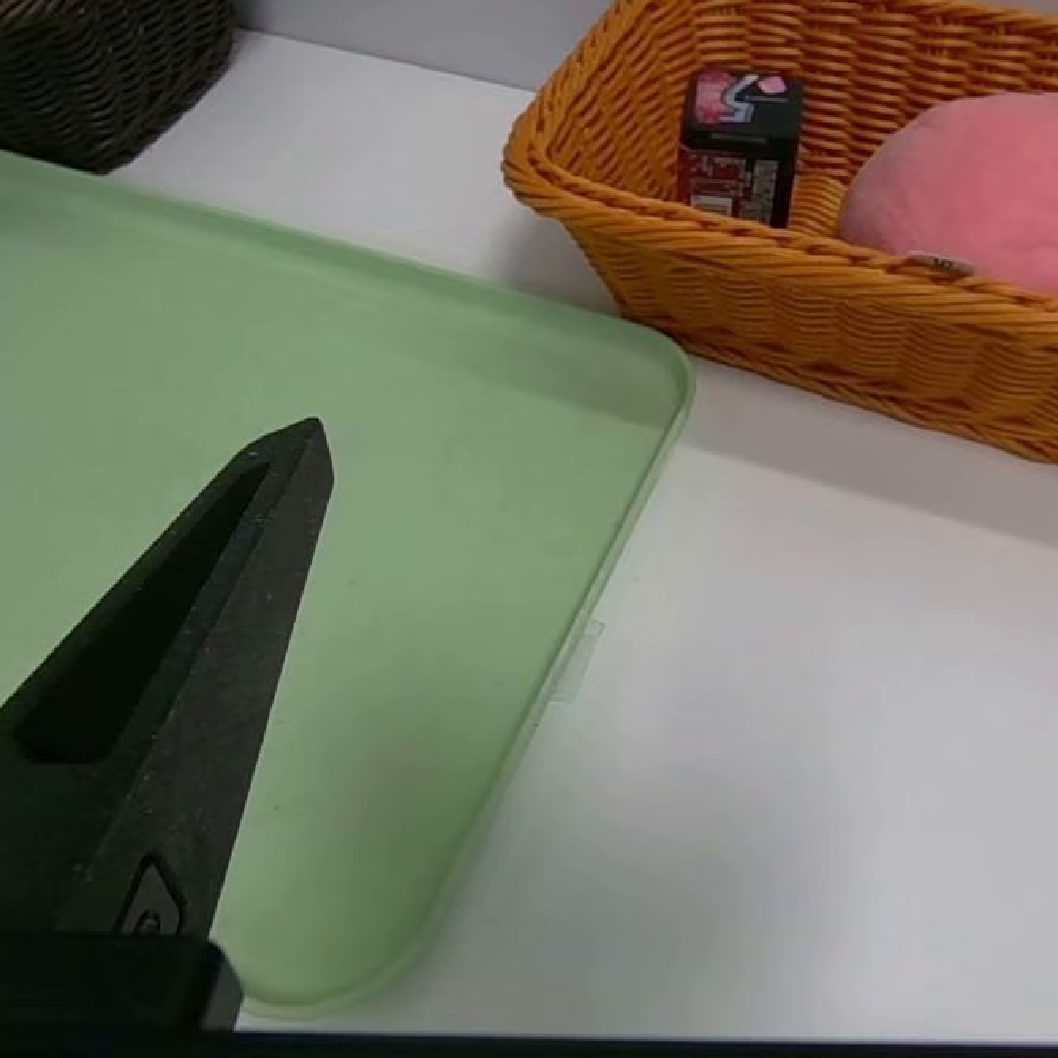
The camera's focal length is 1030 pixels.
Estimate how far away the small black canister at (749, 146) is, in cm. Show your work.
True span ~ 3.9 cm
Endpoints: (680, 137), (796, 152)
Span in the image = sqrt((796 - 680)**2 + (152 - 137)**2) = 117 px
Distance = focal length * true span / span in the image = 1030 * 3.9 / 117 = 34.3 cm
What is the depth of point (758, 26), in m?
0.450
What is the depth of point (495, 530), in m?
0.351
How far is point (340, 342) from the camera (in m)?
0.408
